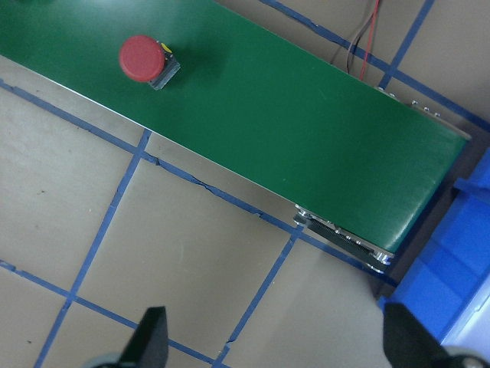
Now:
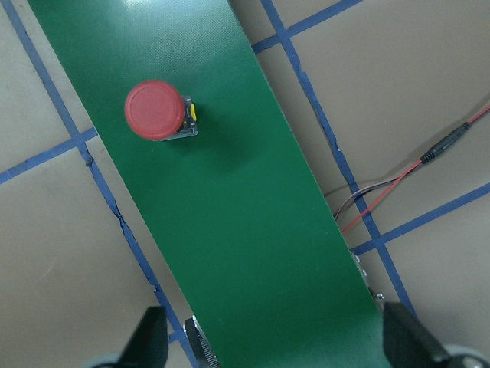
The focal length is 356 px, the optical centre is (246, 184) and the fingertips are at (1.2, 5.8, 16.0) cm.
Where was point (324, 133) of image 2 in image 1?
[297, 21]
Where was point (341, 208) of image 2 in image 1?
[346, 65]
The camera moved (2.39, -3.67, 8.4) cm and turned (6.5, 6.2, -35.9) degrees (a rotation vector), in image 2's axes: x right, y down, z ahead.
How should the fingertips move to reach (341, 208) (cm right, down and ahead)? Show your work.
Same point in image 1: (346, 65)
Lens distortion: small
Corrected for the turn = (346, 65) rotated by (-6.5, -6.2, 35.9) degrees = (342, 174)
Parallax in y = 174 - 208 = -34 px
Pixels from centre = 174 - 184 = -10 px
Depth = (focal length * move down - pixels from centre * move ahead) / parallax = (356 * (-3.67) - (-10) * 8.4) / (-34) = (-1306.52 - (-84)) / (-34) = -1222.52 / (-34) = 36.0 cm
Right of the camera = (x - centre x) * depth / focal length = (341 - 246) * 36.0 / 356 = 9.6 cm
Down from the camera = (y - centre y) * depth / focal length = (208 - 184) * 36.0 / 356 = 2.4 cm
From the fingertips = (right, down, depth) - fingertips = (9.6, 2.4, 36.0) - (1.2, 5.8, 16.0) = (8.4, -3.4, 20.0) cm
Would closing now pinch that exact spot? no
